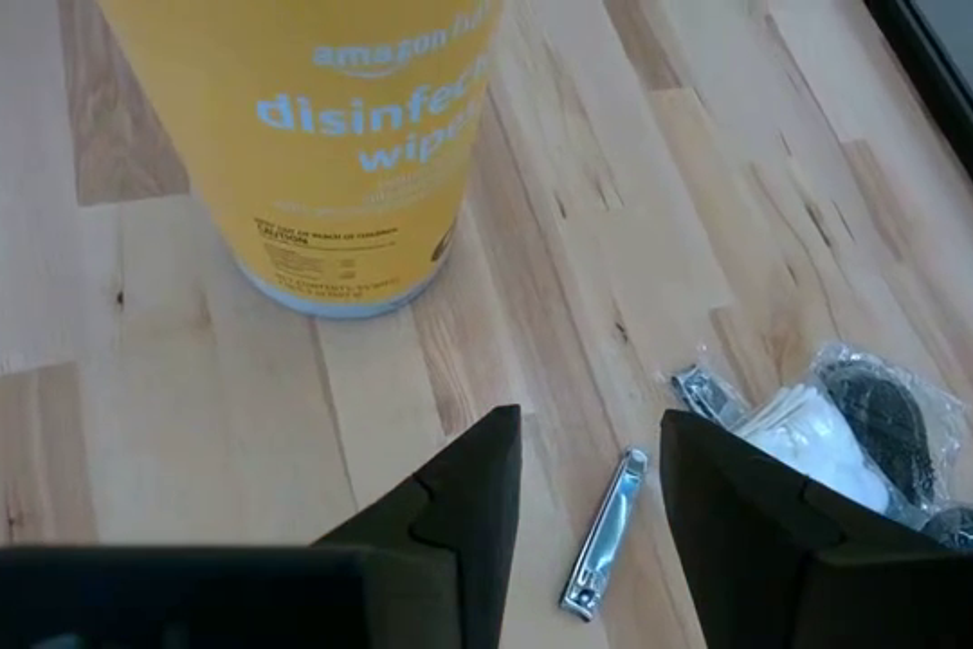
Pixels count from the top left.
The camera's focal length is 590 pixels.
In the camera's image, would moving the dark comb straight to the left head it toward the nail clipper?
yes
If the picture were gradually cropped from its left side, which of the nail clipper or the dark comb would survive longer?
the dark comb
